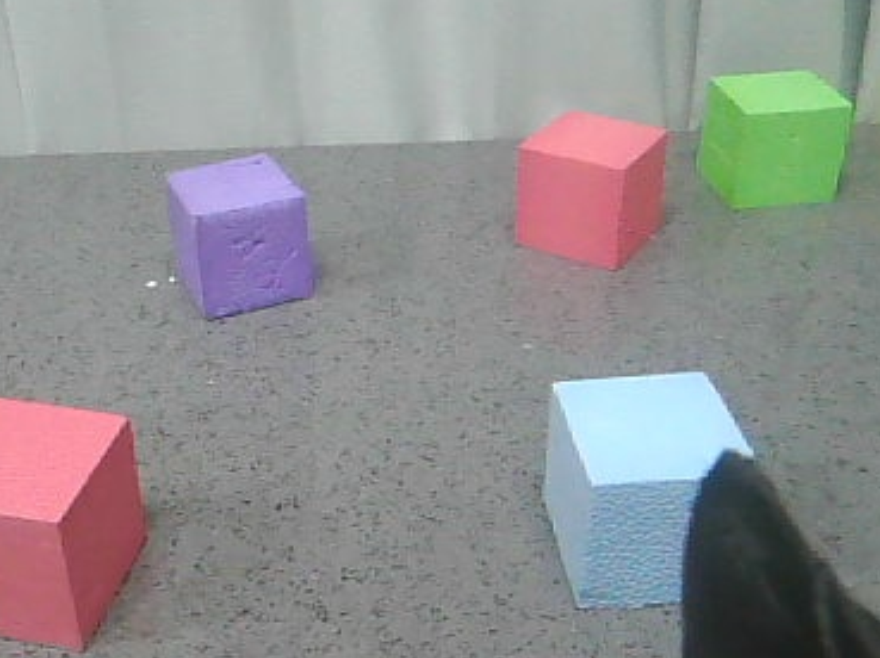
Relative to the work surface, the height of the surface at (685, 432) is 0.059 meters.
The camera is 0.314 meters above the work surface.
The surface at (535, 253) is 0.000 meters above the work surface.
